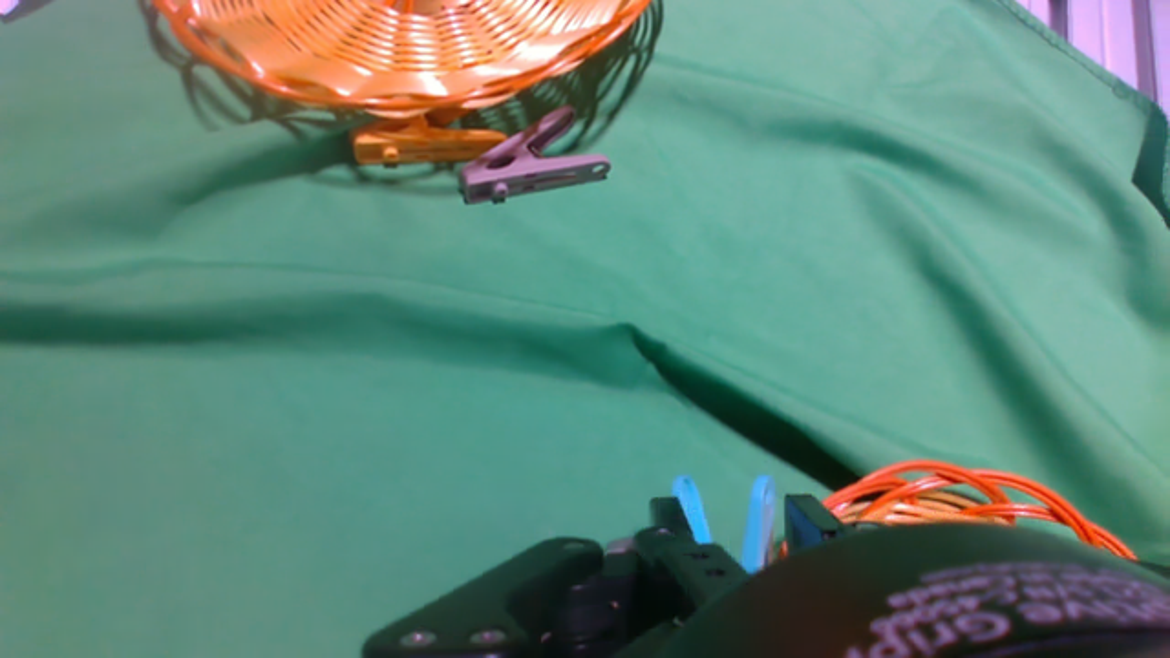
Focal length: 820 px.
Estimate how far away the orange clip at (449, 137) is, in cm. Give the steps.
True span ≈ 5.5 cm
Edges: (352, 143), (505, 135)
Apparent span = sqrt((505 - 352)^2 + (143 - 135)^2) = 153 px
Distance from the camera = focal length * true span / apparent span = 820 * 5.5 / 153 = 29.5 cm
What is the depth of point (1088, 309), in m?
0.326
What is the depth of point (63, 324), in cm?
25.6
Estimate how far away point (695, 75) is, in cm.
34.7
